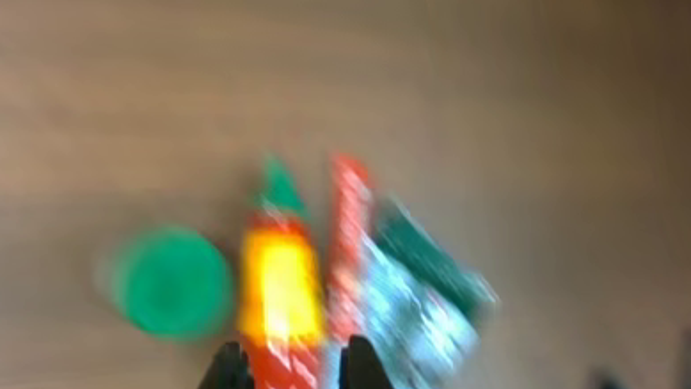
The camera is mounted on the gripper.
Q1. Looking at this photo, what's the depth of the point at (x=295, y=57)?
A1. around 0.487 m

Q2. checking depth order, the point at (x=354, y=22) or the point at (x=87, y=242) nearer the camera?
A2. the point at (x=87, y=242)

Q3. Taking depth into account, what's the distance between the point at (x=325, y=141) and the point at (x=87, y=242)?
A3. around 0.207 m

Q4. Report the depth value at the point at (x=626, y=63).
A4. around 0.701 m

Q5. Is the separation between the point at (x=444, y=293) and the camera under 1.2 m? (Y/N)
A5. Y

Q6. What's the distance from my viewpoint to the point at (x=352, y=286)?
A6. around 0.486 m

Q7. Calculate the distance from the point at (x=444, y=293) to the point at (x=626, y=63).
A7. around 0.385 m

